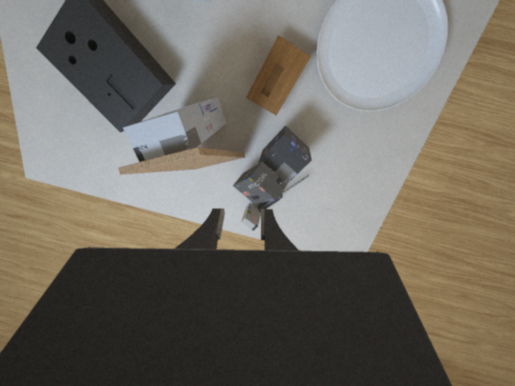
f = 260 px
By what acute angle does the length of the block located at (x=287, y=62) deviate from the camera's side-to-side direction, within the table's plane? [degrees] 61
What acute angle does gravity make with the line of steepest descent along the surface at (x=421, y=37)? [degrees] 90
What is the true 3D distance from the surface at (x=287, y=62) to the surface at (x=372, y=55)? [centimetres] 12.9
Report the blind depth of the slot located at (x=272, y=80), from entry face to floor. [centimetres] 0.8
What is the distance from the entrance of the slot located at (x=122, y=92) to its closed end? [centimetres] 0.4
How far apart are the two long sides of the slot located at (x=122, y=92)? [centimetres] 1.6
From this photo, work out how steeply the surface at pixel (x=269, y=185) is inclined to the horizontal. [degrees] 39
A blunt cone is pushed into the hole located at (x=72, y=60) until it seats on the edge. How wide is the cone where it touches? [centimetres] 1.3
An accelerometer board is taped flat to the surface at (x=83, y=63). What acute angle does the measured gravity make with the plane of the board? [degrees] 90
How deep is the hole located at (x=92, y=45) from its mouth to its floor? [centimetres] 1.5
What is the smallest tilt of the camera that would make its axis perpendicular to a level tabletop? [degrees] 26
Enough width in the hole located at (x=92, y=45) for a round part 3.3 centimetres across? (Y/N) N
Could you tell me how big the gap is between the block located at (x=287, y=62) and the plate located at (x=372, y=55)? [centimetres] 0.9
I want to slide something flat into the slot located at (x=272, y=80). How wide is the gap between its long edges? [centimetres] 1.4
